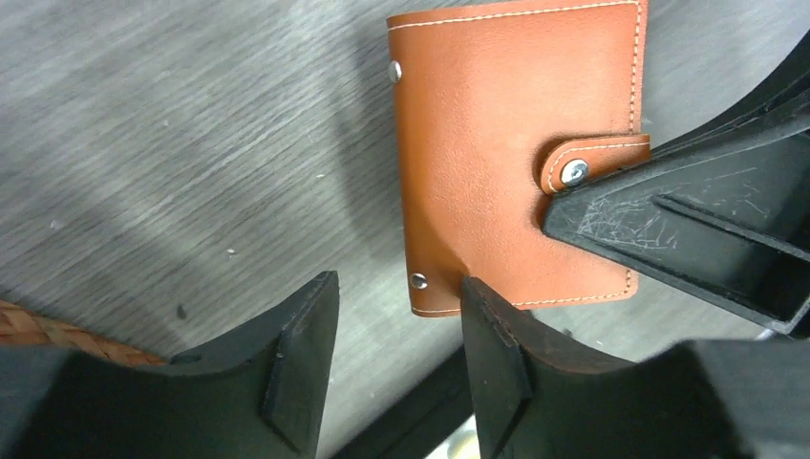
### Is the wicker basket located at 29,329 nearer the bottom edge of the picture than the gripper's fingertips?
yes

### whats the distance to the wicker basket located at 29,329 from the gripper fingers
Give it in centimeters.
11.9 centimetres

